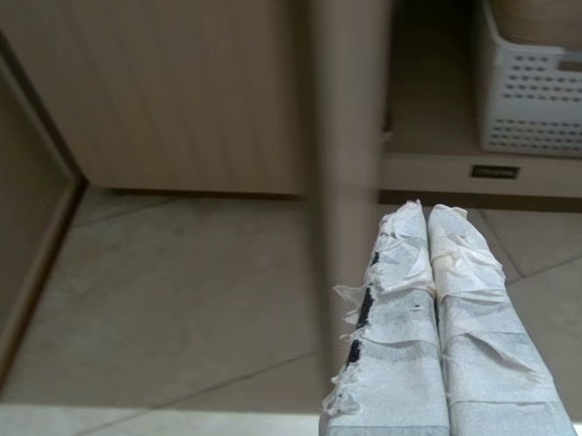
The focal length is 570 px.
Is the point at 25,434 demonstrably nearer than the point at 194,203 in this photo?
Yes

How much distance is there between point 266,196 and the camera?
966 millimetres

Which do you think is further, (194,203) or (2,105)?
(194,203)

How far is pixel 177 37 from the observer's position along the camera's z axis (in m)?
0.690

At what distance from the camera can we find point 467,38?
103.5 cm

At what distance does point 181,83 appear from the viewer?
0.748 metres

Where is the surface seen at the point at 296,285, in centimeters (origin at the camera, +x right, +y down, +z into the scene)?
(0.9, 10.2, 86.1)

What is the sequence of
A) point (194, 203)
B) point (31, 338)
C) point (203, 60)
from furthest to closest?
point (194, 203), point (31, 338), point (203, 60)

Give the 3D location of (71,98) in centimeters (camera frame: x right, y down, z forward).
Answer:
(-27.4, -15.0, 78.6)

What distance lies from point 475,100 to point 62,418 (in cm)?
76.6

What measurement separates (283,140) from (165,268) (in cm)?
26.8

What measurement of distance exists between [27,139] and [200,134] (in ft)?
0.777

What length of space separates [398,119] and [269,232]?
10.90 inches

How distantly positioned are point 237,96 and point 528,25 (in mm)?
390

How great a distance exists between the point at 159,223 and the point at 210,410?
0.332m

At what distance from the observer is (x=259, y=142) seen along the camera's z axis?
82.2 centimetres

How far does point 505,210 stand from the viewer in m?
0.913

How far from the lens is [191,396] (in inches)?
29.91

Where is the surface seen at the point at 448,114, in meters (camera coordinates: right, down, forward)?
(0.258, -0.171, 0.927)

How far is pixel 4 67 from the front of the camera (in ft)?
2.584

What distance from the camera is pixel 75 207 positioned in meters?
0.980

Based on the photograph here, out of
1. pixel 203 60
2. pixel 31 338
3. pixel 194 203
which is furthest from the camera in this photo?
pixel 194 203

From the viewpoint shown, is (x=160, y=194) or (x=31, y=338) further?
(x=160, y=194)
